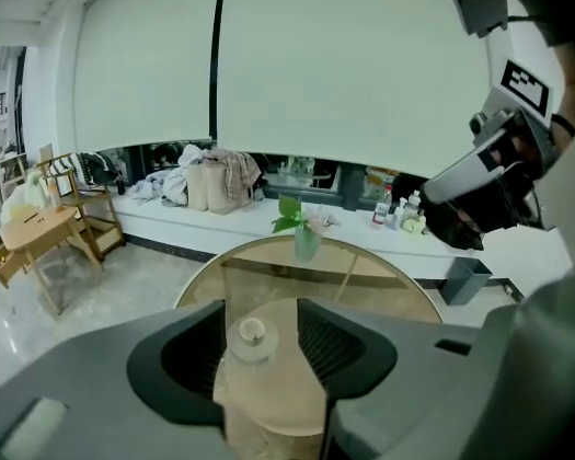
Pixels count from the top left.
Going by depth from the camera, is the spot at (184,130) the nearer one relative to the spot at (157,262)? yes
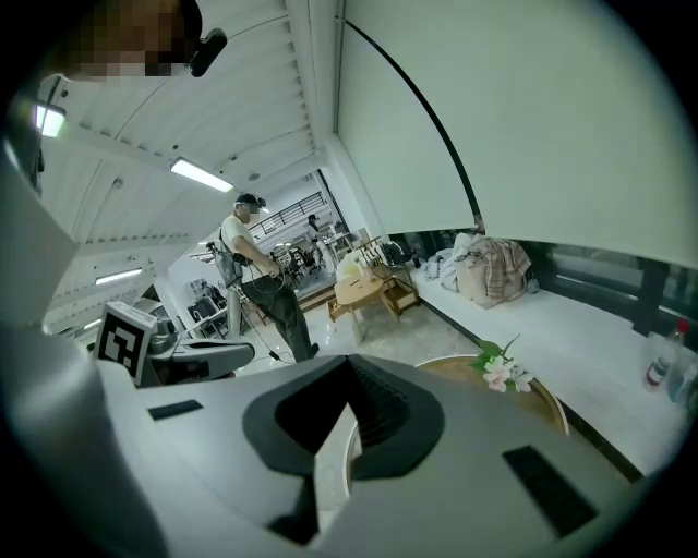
Going by depth from the camera, is the spot at (276,239) the nearer one relative to the spot at (259,134)? no
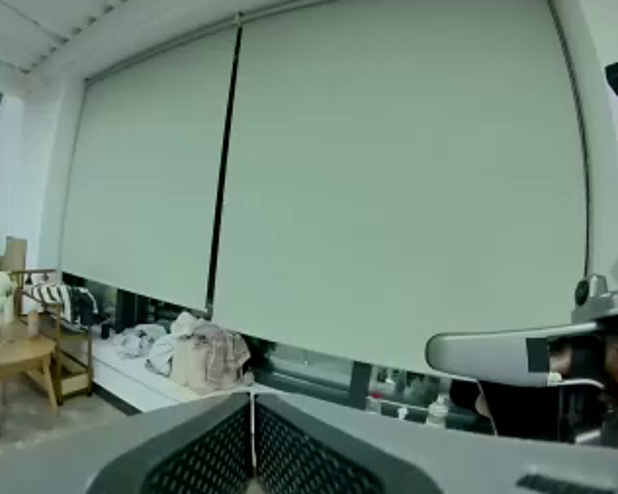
Going by depth from the camera, is the spot at (403,332) the nearer one relative to the spot at (169,239)? yes
